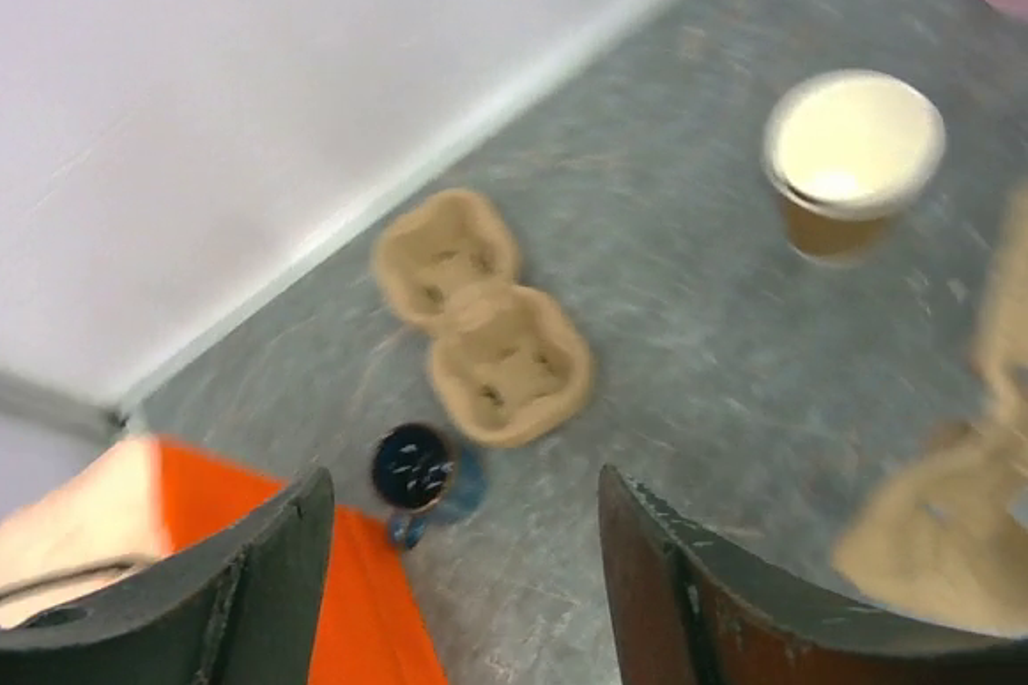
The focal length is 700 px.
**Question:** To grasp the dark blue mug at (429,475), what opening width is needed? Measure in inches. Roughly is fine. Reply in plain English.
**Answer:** The real-world width of the dark blue mug at (429,475) is close to 3 inches.

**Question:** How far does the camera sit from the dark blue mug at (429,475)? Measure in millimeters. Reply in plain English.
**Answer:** The dark blue mug at (429,475) sits 483 millimeters from the camera.

